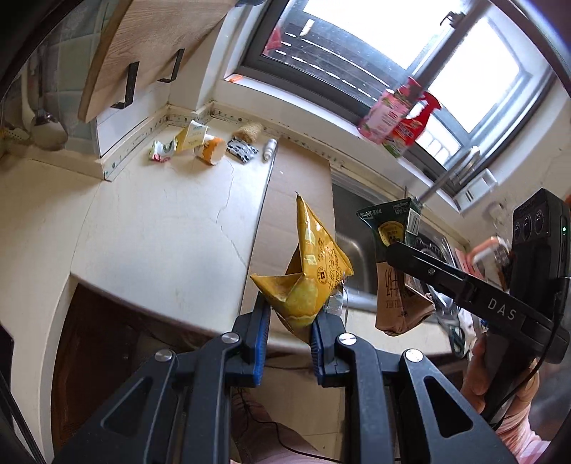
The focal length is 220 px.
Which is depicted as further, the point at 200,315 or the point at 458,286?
the point at 200,315

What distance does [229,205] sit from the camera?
0.391 metres

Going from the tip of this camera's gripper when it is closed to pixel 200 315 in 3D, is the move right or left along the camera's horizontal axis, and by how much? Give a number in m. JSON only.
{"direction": "left", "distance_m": 0.114}

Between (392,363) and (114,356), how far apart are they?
0.768m

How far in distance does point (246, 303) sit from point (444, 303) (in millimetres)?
579

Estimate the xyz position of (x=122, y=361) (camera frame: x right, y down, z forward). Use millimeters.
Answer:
(-584, 429, 548)

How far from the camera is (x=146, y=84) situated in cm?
26.9

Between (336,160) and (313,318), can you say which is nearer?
(313,318)

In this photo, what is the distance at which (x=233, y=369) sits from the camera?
6.6cm

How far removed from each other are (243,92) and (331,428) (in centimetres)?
148.1

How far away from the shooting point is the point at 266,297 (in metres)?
0.095

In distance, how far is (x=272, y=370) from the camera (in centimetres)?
90.7

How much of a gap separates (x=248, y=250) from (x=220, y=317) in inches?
4.77

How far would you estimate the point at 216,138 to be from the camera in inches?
15.74

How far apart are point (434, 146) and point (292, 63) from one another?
656 mm

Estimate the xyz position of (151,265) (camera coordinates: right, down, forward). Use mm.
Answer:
(-191, 34, 275)

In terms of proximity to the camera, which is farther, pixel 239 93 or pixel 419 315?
pixel 239 93

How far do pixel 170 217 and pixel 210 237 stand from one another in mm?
78

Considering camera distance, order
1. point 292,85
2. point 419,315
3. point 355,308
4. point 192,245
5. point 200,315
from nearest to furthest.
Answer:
point 419,315
point 200,315
point 192,245
point 355,308
point 292,85

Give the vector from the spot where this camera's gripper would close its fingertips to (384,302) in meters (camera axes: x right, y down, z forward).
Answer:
(0.087, 0.017, 0.041)

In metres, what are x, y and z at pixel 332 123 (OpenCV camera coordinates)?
(0.140, -0.347, 0.565)

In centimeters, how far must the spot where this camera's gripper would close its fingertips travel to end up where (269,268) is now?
21.9

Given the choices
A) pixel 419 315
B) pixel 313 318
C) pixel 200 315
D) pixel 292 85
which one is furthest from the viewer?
pixel 292 85

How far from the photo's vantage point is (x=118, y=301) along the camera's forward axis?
237 mm

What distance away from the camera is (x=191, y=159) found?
1.359ft

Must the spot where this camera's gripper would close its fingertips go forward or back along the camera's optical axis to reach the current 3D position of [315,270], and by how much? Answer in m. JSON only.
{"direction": "back", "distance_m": 0.035}

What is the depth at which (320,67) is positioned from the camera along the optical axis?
55.9cm
